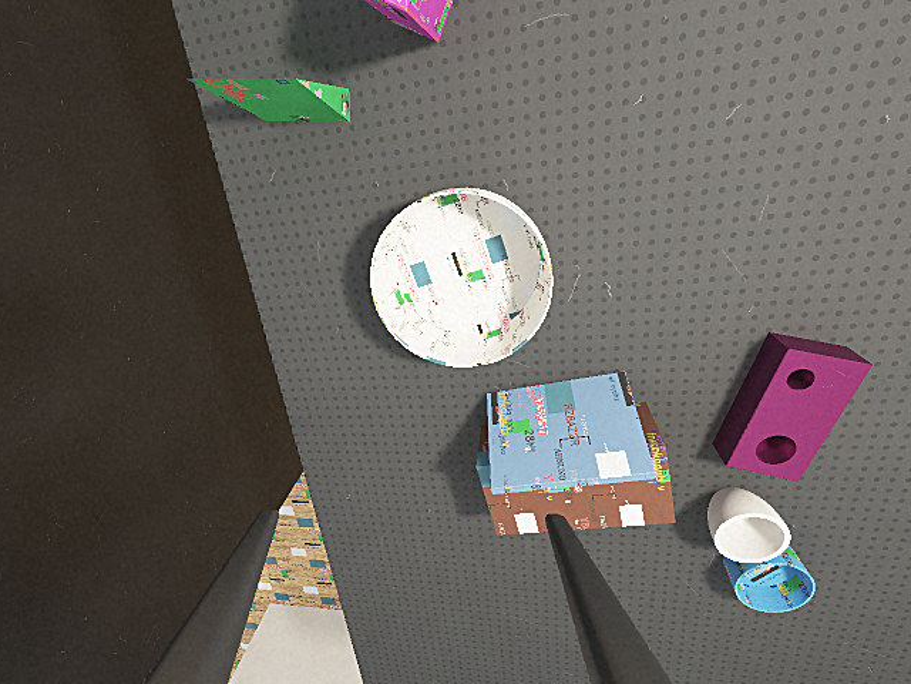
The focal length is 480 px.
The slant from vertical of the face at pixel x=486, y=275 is 90 deg.
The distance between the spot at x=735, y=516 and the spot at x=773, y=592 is 4.5 inches.
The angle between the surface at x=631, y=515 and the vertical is 90 deg.
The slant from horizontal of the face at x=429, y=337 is 81 deg.
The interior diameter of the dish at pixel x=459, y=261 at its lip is 4.4 inches.
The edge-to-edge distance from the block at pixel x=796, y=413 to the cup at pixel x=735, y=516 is 1.0 inches.
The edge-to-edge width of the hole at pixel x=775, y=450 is 0.9 inches.
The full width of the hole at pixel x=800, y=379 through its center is 0.6 inches.
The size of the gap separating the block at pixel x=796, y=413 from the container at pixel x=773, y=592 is 2.9 inches.
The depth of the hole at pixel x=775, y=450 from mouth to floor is 0.9 inches.
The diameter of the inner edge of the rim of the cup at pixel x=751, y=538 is 1.6 inches.
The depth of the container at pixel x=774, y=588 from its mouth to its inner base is 0.9 inches.
